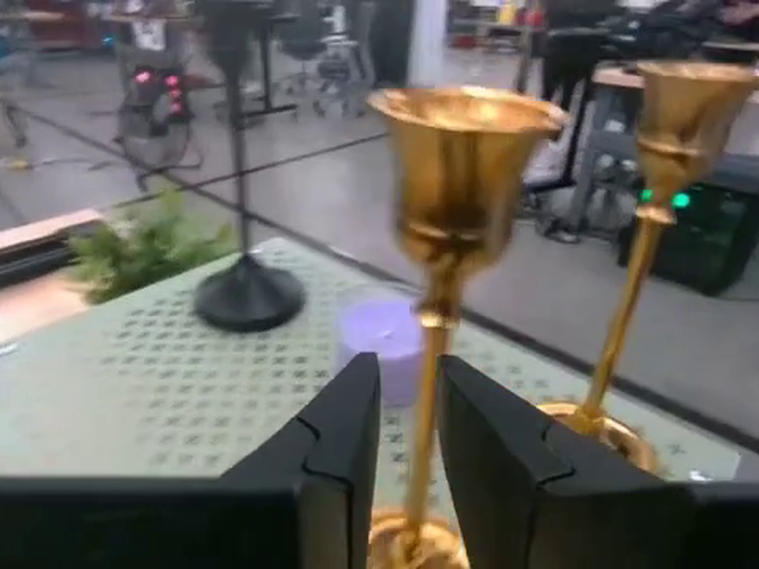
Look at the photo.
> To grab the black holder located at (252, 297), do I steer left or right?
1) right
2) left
2
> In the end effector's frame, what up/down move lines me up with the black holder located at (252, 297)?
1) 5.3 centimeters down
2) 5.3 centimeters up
1
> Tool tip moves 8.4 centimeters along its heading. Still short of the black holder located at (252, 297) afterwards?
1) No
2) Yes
2
